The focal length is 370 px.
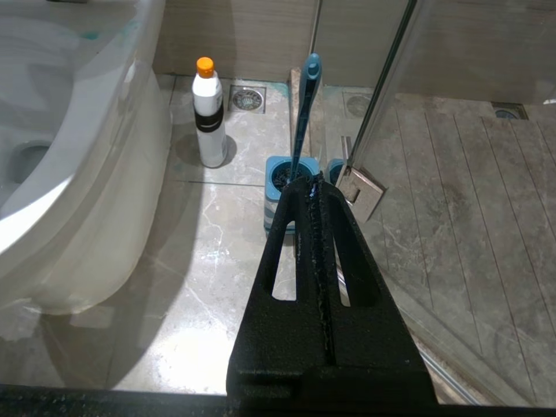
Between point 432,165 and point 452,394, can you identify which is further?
point 452,394

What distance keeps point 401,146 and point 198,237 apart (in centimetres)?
50.4

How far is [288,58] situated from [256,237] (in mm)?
512

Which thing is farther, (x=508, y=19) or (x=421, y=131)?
(x=421, y=131)

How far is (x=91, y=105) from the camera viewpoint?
449mm

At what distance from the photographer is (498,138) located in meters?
0.365

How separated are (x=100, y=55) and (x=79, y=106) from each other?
9.6 cm

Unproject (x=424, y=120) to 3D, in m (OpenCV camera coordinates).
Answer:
(0.154, -0.093, 0.395)

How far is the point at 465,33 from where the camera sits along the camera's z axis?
1.044ft

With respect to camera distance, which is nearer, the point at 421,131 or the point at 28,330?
the point at 421,131

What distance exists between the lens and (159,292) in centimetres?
74.1

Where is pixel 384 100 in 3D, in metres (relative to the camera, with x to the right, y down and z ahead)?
(0.116, -0.118, 0.411)

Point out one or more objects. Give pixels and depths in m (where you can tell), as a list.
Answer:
- orange cap (205, 68): 0.703 m
- brush (304, 110)

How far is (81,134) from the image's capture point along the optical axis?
16.69 inches

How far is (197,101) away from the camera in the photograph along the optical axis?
733 millimetres

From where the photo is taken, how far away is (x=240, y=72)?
104.9cm

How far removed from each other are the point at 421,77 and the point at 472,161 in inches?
4.18

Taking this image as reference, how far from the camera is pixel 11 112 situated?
0.598m
